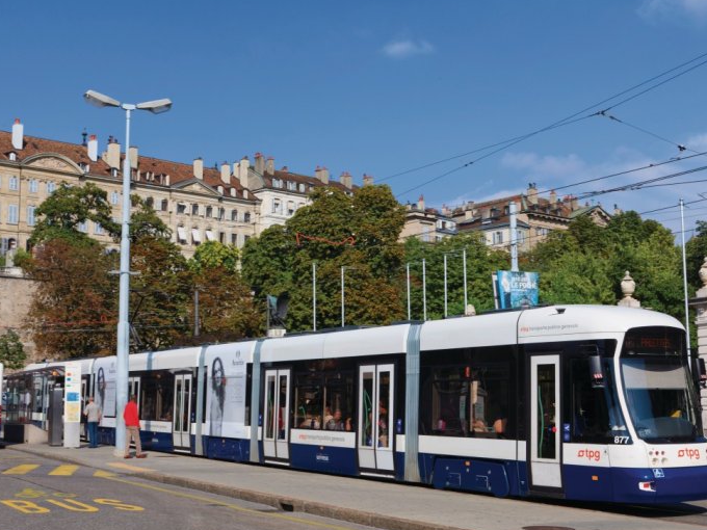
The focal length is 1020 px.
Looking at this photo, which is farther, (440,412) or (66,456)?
(66,456)

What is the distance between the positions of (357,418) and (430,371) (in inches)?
100

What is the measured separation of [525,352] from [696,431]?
2.87 meters

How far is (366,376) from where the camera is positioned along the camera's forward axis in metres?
20.2

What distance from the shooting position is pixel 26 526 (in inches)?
484

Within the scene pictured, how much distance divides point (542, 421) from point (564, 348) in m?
1.18

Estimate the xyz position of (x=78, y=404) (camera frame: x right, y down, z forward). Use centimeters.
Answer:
(-839, 427, 3110)

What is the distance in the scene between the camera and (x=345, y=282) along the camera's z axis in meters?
69.2

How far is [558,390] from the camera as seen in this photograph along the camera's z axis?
15482 mm

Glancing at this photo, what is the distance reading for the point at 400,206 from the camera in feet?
253

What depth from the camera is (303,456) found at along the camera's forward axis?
72.5ft

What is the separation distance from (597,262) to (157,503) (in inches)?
2398

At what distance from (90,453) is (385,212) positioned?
164 ft

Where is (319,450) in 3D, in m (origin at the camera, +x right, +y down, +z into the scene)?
(-0.71, 3.90, 21.39)

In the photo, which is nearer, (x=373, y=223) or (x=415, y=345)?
(x=415, y=345)

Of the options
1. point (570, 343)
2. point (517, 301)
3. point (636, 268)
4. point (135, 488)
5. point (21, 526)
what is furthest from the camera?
point (636, 268)

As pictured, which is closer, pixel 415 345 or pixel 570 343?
pixel 570 343

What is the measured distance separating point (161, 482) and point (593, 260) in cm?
5714

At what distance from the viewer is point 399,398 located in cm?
1921

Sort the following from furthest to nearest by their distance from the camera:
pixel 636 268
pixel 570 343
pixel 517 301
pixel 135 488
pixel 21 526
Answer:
pixel 636 268
pixel 517 301
pixel 135 488
pixel 570 343
pixel 21 526

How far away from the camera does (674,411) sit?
14821 mm

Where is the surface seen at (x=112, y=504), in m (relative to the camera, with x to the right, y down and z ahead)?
(-3.57, 3.56, 15.12)

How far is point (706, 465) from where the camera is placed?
47.6ft
